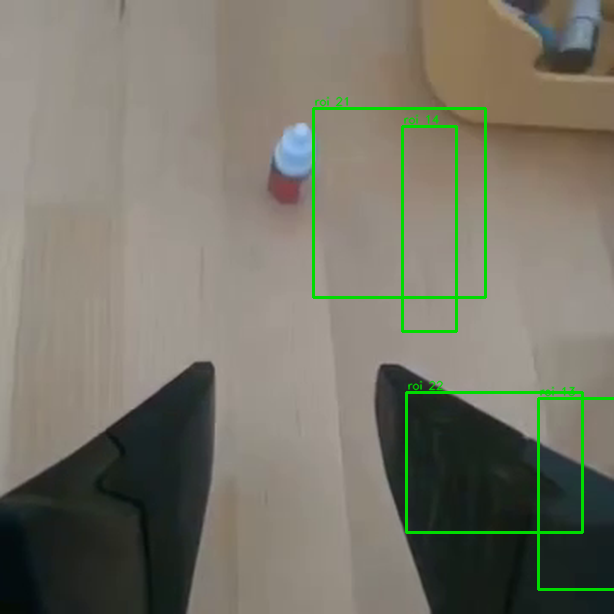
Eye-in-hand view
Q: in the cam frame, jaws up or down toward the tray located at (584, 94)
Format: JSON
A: {"answer": "up"}
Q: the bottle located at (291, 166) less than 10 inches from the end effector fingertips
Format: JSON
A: {"answer": true}
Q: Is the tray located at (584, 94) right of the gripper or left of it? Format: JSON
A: {"answer": "right"}
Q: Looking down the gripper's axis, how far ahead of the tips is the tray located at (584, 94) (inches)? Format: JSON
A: {"answer_in": 6.2}
